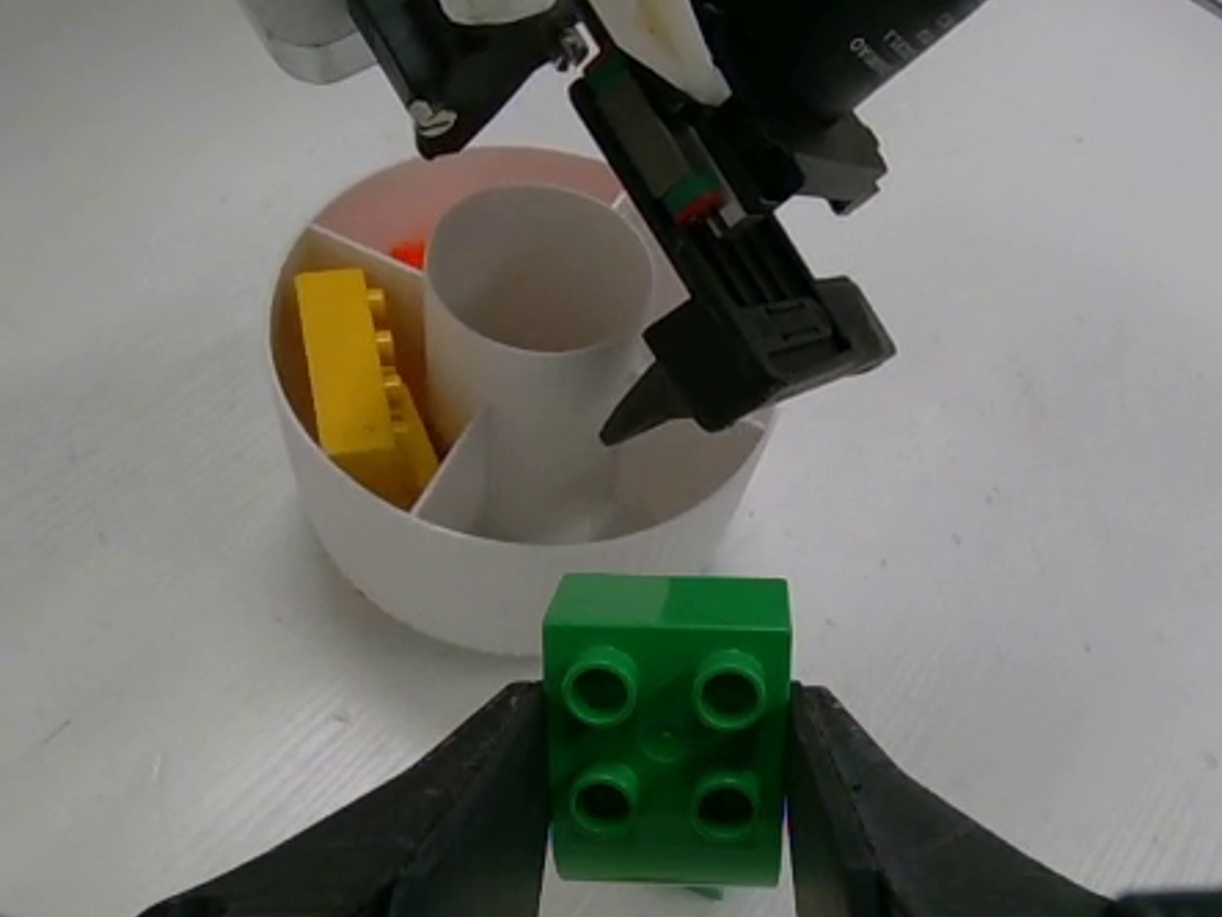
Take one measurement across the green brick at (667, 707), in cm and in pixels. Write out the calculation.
Physical size ≈ 4.1 cm
Endpoints: (667, 576), (667, 882)
Size in pixels = 882 - 576 = 306 px
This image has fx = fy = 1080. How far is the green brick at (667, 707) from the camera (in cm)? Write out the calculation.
Depth = focal length · physical size / size in pixels = 1080 · 4.1 / 306 = 14.5 cm
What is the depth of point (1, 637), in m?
0.330
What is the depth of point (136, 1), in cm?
46.7
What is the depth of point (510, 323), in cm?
32.1
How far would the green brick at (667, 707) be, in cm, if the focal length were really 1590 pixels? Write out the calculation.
Depth = focal length · physical size / size in pixels = 1590 · 4.1 / 306 = 21.3 cm
